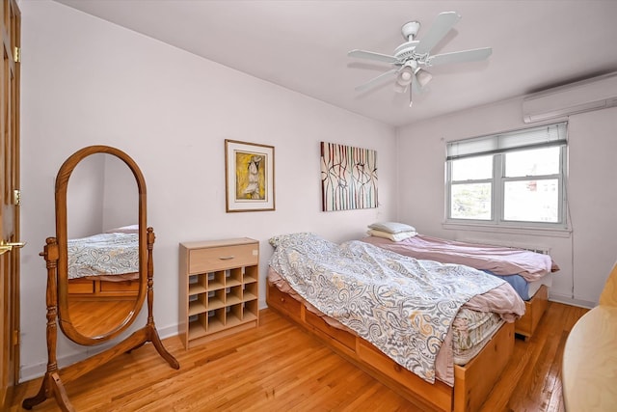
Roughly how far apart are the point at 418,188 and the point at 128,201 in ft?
13.4

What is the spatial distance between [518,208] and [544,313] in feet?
4.41

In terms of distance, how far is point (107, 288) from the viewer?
1765 millimetres

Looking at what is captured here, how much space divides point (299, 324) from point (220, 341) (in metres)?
0.72

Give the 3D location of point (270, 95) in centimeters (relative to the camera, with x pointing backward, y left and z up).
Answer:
(-295, 44, 127)

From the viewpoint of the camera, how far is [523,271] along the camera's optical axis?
7.30 ft

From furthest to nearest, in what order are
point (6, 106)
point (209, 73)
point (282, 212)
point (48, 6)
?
1. point (282, 212)
2. point (209, 73)
3. point (48, 6)
4. point (6, 106)

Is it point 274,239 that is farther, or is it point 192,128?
point 274,239

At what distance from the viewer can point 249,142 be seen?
109 inches

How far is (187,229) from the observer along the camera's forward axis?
238cm

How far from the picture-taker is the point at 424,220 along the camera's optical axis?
4.32 metres

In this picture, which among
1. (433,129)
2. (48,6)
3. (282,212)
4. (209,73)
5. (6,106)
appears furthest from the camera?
(433,129)

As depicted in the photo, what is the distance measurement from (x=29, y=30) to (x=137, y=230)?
1.50m

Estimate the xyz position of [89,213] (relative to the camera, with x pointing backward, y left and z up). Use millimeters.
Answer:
(-1688, 1442, -51)

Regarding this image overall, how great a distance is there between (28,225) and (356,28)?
2.74 metres

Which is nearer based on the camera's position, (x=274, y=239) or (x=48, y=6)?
(x=48, y=6)

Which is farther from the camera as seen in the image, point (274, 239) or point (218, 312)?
point (274, 239)

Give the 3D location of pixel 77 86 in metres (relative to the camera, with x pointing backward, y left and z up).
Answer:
(-1.88, 1.69, 0.87)

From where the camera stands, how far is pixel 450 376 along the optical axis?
53.6 inches

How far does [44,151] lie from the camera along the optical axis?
177 cm

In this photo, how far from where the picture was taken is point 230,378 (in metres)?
1.78

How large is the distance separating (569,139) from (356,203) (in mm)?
2613

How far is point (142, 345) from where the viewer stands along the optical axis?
2.07 meters
